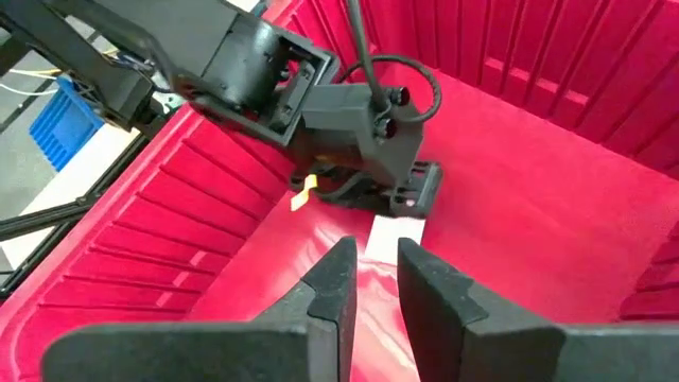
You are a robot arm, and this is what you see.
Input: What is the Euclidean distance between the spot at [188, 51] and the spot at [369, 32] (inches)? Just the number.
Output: 11.7
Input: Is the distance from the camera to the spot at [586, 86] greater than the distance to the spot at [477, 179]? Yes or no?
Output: No.
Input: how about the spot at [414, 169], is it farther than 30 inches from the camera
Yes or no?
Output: No.
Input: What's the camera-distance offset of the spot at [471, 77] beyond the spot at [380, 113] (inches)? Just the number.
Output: 9.0
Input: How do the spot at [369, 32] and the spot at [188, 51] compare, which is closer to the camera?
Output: spot at [188, 51]
